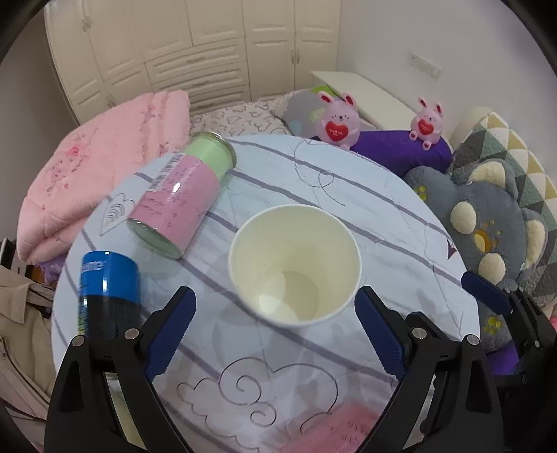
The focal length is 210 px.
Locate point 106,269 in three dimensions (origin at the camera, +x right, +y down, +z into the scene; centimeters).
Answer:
(-14.4, 3.4, 14.2)

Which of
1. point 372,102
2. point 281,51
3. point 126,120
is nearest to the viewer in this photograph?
point 126,120

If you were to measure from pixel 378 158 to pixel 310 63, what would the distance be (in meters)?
1.508

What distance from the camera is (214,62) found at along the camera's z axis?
1.243 m

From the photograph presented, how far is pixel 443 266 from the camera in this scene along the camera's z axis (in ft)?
0.614

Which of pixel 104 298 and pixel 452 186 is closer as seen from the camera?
pixel 104 298

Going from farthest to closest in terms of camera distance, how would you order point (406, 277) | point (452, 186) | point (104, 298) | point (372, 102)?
point (372, 102)
point (452, 186)
point (406, 277)
point (104, 298)

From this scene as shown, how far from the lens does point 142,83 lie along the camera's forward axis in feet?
3.829

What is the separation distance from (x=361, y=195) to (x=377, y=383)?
20.6 cm

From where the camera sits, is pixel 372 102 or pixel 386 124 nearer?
pixel 386 124

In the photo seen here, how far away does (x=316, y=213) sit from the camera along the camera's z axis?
5.18 inches

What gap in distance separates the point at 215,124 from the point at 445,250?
1.263 metres

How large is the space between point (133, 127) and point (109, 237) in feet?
2.681

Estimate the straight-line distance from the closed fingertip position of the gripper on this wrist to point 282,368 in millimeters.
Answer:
83

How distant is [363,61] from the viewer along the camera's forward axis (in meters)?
1.114

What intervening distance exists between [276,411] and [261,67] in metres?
1.924

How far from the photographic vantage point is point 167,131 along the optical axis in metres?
0.790

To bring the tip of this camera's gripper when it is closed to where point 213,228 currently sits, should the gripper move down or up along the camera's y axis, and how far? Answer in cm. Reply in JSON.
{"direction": "up", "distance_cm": 3.6}

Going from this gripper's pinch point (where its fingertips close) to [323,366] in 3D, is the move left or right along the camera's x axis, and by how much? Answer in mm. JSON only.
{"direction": "right", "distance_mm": 41}

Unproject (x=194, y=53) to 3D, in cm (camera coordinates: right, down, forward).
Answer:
(-60.0, -132.2, 112.7)

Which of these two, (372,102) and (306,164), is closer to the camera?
(306,164)

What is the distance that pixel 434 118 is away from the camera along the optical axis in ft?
1.537

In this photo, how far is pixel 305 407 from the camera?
0.425ft

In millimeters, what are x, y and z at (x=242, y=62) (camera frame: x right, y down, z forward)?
(-249, -1316, 1305)

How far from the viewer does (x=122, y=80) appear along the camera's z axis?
106.5 cm

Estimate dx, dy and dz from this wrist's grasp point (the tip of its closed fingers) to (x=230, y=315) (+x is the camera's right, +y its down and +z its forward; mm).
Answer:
(-38, 41, 46)

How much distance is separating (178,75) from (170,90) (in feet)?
0.493
